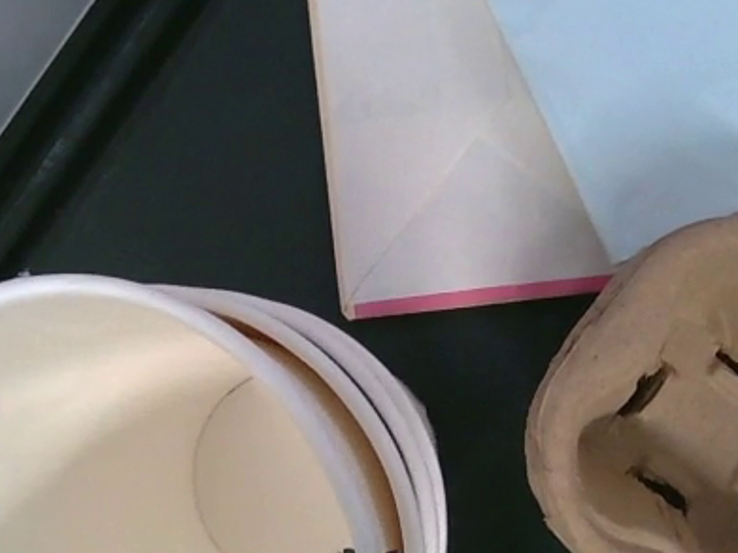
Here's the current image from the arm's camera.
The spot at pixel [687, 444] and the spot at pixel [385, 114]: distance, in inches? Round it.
Roughly 6 in.
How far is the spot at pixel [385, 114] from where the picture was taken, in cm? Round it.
26 cm from the camera.
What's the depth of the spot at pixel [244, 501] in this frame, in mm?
Its depth is about 178 mm.
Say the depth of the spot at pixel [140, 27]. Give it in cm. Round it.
That's 29 cm.
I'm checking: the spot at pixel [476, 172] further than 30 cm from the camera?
No.
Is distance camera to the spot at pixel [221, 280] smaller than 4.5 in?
No.
